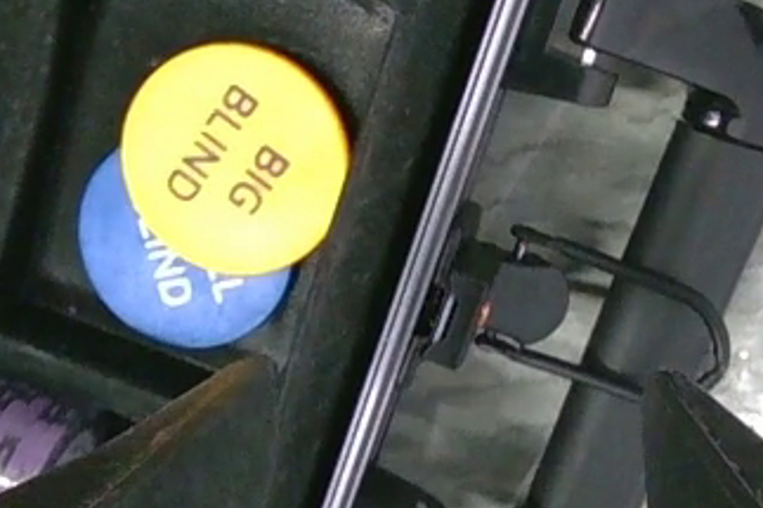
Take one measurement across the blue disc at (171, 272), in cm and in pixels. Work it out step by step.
Physical span ~ 4.6 cm
Opposite edges: (81, 213), (257, 329)
Span in the image = sqrt((257 - 81)**2 + (329 - 213)**2) = 211 px
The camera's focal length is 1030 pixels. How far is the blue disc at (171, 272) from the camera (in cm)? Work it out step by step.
Distance from the camera = focal length * physical span / span in the image = 1030 * 4.6 / 211 = 22.5 cm
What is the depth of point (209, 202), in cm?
21.5
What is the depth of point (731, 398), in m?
0.233
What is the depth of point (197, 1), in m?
0.214
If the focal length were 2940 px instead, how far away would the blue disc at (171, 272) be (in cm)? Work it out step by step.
Distance from the camera = focal length * physical span / span in the image = 2940 * 4.6 / 211 = 64.1 cm
